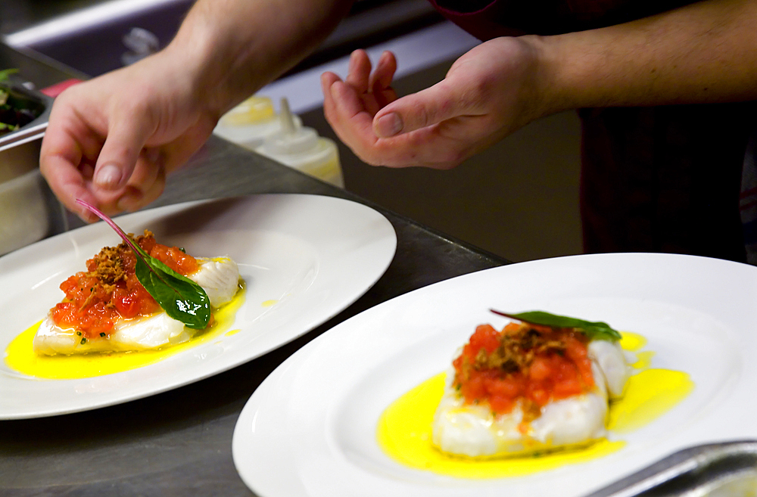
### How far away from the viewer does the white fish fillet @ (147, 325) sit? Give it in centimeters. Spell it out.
Fifty-eight centimetres.

